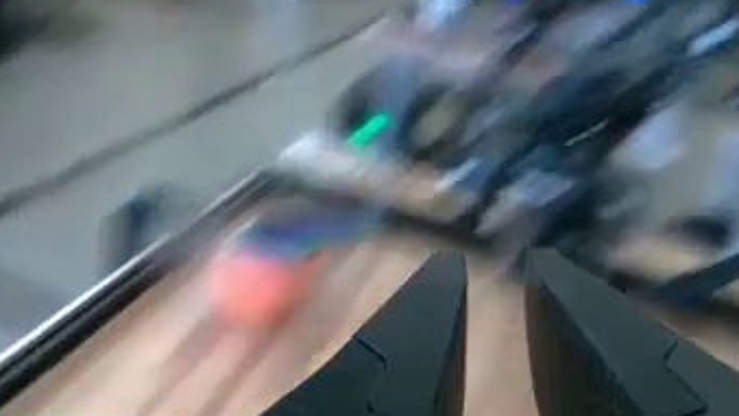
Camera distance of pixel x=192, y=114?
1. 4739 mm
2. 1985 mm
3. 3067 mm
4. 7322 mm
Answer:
3. 3067 mm
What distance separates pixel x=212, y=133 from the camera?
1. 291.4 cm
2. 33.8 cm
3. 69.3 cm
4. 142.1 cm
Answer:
1. 291.4 cm
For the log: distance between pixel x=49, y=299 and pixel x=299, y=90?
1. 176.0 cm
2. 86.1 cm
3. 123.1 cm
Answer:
1. 176.0 cm
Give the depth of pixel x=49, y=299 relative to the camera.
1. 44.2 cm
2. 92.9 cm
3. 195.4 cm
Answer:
3. 195.4 cm
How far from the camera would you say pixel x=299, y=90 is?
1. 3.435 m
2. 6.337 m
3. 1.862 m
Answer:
1. 3.435 m
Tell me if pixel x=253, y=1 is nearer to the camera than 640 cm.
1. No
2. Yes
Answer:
2. Yes
